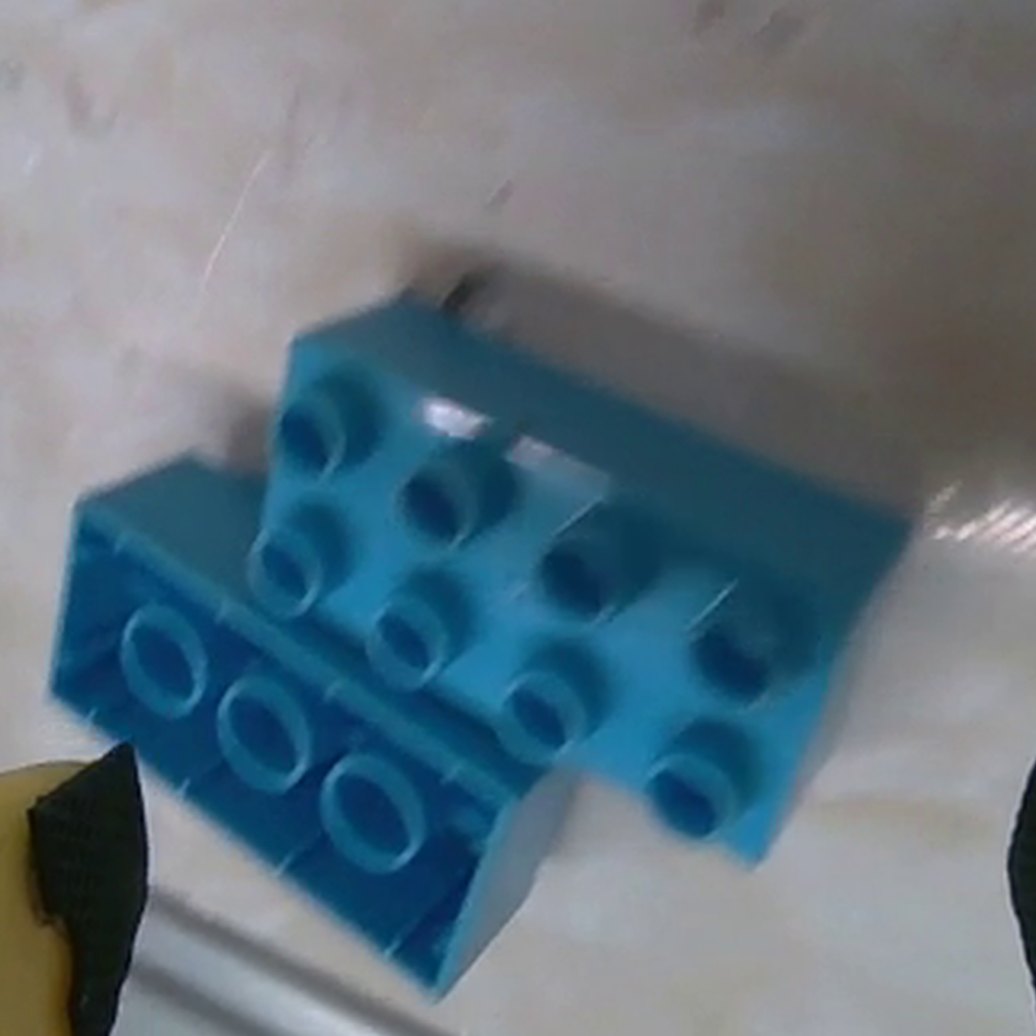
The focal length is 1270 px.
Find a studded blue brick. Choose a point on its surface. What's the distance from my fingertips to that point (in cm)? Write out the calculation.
Where the fingertips would meet: pixel (573, 824), depth: about 9.3 cm
Studded blue brick: pixel (546, 556), depth: about 11.8 cm
Forward = object depth - fingertip depth = 11.8 - 9.3 = 2.5 cm
Right of the fingertips: about -0.2 cm
Down from the fingertips: about -1.6 cm
Distance = sqrt(forward^2 + right^2 + down^2) = sqrt(2.5^2 + (-0.2)^2 + (-1.6)^2) = 3.0 cm
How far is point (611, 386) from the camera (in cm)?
13.6
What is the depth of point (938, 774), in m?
0.128
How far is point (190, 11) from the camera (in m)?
0.152
